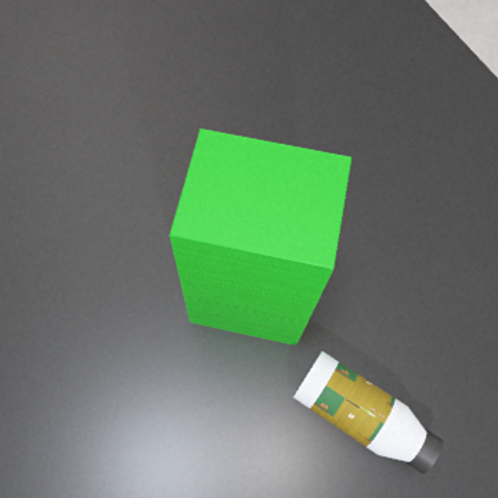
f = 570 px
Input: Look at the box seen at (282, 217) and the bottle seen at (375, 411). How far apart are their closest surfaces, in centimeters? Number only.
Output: 2.0
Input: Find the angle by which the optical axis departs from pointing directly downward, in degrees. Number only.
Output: 23
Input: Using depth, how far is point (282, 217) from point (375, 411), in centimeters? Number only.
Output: 18.6
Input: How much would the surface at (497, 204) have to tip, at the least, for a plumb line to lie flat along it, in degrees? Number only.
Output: 90
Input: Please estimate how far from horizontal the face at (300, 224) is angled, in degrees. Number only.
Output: 0
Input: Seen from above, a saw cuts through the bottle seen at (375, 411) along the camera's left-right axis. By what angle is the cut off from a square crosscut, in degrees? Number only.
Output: 61
